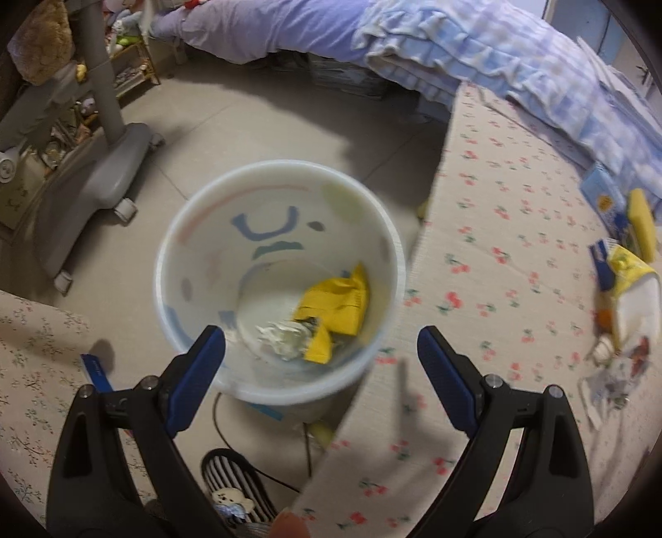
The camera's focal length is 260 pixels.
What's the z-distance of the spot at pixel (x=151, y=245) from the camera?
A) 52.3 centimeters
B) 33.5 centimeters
A) 52.3 centimeters
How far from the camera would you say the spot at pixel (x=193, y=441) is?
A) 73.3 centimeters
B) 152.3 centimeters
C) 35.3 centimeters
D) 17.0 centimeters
C) 35.3 centimeters
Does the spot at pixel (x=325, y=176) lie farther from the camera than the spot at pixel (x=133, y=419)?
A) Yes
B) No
A) Yes
